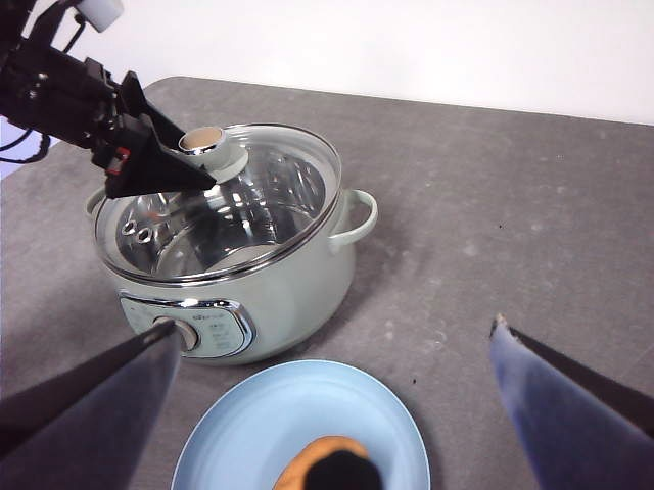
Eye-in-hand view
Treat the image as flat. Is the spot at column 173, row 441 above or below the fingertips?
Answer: below
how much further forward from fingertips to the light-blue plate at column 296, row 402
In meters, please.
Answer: roughly 0.221 m
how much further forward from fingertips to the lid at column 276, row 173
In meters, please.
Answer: roughly 0.383 m
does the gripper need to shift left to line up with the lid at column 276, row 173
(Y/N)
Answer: Y
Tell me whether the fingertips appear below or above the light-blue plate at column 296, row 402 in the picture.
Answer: above
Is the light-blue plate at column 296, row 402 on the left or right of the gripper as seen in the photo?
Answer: left
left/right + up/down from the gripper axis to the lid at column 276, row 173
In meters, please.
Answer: left 0.063 m and down 0.038 m
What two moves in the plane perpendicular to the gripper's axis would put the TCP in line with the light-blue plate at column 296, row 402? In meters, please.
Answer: left 0.034 m and down 0.213 m
